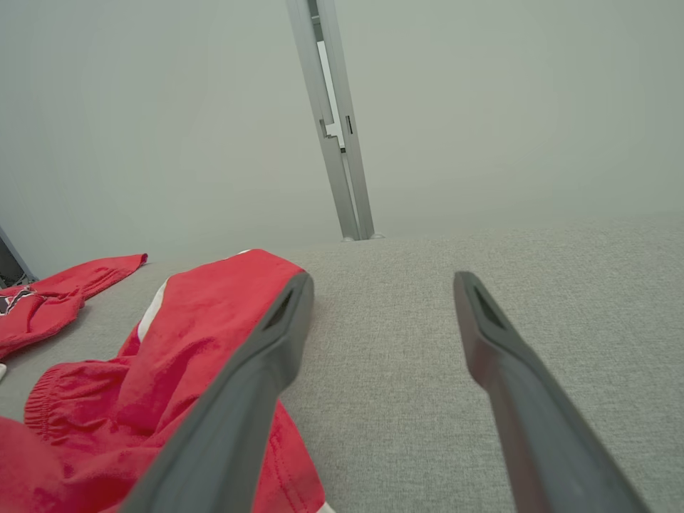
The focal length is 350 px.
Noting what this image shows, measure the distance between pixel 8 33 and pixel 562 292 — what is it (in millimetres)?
1137

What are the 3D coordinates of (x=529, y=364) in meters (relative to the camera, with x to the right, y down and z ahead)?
(0.040, 0.023, 0.072)

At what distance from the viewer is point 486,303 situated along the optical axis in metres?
0.091

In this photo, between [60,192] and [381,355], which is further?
[60,192]

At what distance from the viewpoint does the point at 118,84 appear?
0.765 meters

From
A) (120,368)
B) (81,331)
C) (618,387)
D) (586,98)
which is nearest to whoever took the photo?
(618,387)

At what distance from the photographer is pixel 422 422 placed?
0.722 ft

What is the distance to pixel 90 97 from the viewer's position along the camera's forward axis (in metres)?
0.790

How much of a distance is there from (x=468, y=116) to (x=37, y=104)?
94.7cm

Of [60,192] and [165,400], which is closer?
[165,400]

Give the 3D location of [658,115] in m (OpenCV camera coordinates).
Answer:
(0.564, -0.252, 0.569)

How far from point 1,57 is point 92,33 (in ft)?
0.824

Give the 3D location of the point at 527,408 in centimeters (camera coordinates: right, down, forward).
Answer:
(3.6, 2.9, 6.5)

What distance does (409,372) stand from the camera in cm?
25.5

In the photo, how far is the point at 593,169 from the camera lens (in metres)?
0.635

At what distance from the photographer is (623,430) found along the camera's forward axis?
0.185 meters

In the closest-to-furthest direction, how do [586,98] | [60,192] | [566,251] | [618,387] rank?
1. [618,387]
2. [566,251]
3. [586,98]
4. [60,192]

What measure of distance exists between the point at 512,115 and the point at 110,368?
693mm

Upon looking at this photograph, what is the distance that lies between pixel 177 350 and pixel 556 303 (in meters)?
0.289

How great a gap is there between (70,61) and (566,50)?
97.7 centimetres

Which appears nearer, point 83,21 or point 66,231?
point 83,21

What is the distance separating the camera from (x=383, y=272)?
1.272 ft

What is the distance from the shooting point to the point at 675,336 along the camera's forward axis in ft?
0.750
